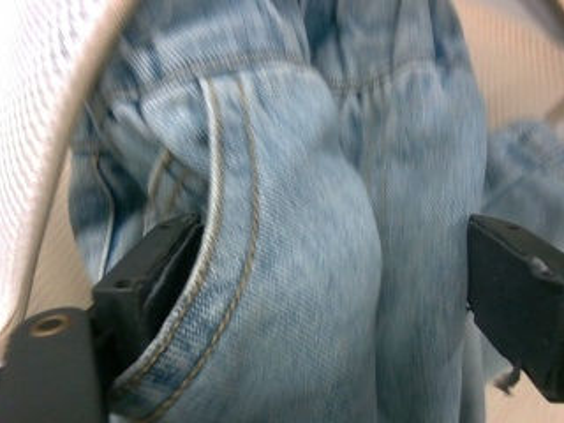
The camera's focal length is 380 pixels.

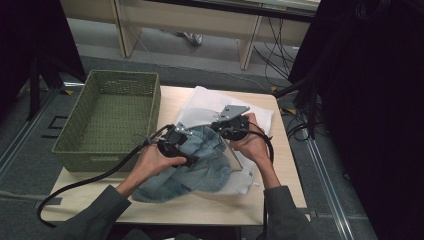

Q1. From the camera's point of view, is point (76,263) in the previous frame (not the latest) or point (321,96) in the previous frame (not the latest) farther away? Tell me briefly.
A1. Point (76,263) in the previous frame (not the latest), I'd say.

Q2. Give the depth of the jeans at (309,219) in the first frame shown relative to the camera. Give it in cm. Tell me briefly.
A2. Roughly 8.0 cm.

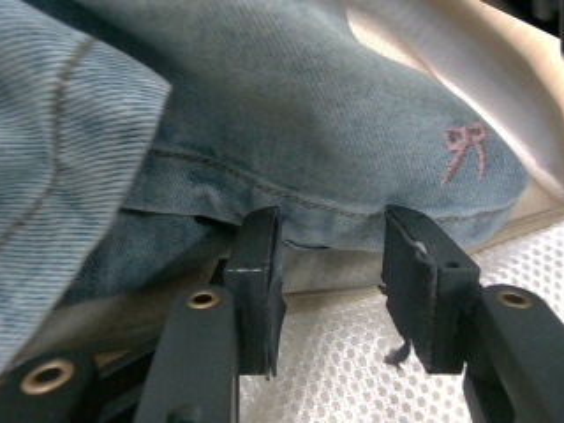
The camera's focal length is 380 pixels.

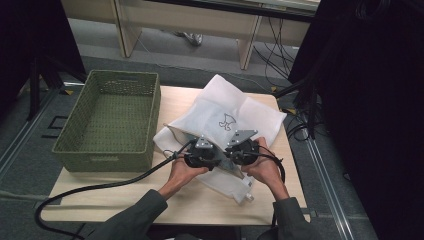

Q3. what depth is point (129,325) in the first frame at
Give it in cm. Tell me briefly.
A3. Somewhere near 6.8 cm.

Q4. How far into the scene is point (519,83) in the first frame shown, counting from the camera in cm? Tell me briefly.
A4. About 24.8 cm.

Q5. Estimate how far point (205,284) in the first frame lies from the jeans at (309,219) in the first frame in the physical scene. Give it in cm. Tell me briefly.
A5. Around 2.5 cm, point to point.

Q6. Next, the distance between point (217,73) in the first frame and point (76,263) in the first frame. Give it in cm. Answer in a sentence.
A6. That's roughly 16.3 cm.

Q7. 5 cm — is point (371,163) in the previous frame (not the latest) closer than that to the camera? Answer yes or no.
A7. No

